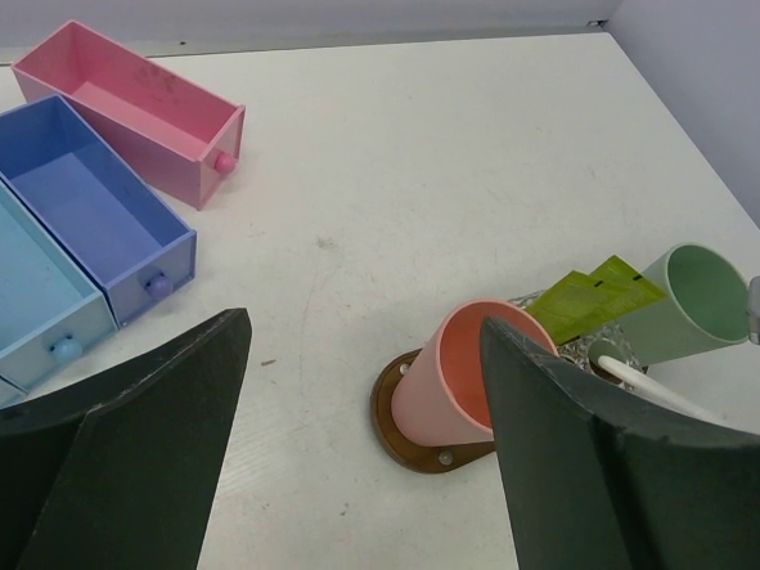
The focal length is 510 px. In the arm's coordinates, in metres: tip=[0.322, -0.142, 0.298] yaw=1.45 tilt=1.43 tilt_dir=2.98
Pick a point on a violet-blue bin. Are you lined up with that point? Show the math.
Violet-blue bin: at (126, 238)
Where the gripper would land if lowered vertically: (263, 470)
Gap right in the picture ≈ -0.140 m
Gap up in the picture ≈ 0.176 m
Picture right, in the arm's axes = (cos(yaw), sin(yaw)) = (cos(1.45), sin(1.45)) = (0.121, 0.993)
Picture up, in the arm's axes = (-sin(yaw), cos(yaw)) = (-0.993, 0.121)
Move = gap right × picture right + gap up × picture up = -0.140 × (0.121, 0.993) + 0.176 × (-0.993, 0.121) = (-0.192, -0.118) m
Goal = tip + move = (0.322, -0.142) + (-0.192, -0.118) = (0.130, -0.260) m
Length of the move = √((-0.192)² + (-0.118)²) = 0.225 m
Lined up (within 0.02 m)? 0.225 ≥ 0.02, so no
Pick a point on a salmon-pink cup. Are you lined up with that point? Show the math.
Salmon-pink cup: at (440, 402)
Where the gripper would land if lowered vertically: (263, 470)
Gap right in the picture ≈ 0.087 m
Gap up in the picture ≈ 0.025 m
Picture right, in the arm's axes = (cos(yaw), sin(yaw)) = (cos(1.45), sin(1.45)) = (0.121, 0.993)
Picture up, in the arm's axes = (-sin(yaw), cos(yaw)) = (-0.993, 0.121)
Move = gap right × picture right + gap up × picture up = 0.087 × (0.121, 0.993) + 0.025 × (-0.993, 0.121) = (-0.014, 0.089) m
Goal = tip + move = (0.322, -0.142) + (-0.014, 0.089) = (0.308, -0.053) m
Length of the move = √((-0.014)² + 0.089²) = 0.090 m
Lined up (within 0.02 m)? 0.090 ≥ 0.02, so no
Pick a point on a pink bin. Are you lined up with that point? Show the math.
Pink bin: at (178, 133)
Where the gripper would land if lowered vertically: (263, 470)
Gap right in the picture ≈ -0.122 m
Gap up in the picture ≈ 0.294 m
Picture right, in the arm's axes = (cos(yaw), sin(yaw)) = (cos(1.45), sin(1.45)) = (0.121, 0.993)
Picture up, in the arm's axes = (-sin(yaw), cos(yaw)) = (-0.993, 0.121)
Move = gap right × picture right + gap up × picture up = -0.122 × (0.121, 0.993) + 0.294 × (-0.993, 0.121) = (-0.307, -0.086) m
Goal = tip + move = (0.322, -0.142) + (-0.307, -0.086) = (0.015, -0.228) m
Length of the move = √((-0.307)² + (-0.086)²) = 0.319 m
Lined up (within 0.02 m)? 0.319 ≥ 0.02, so no
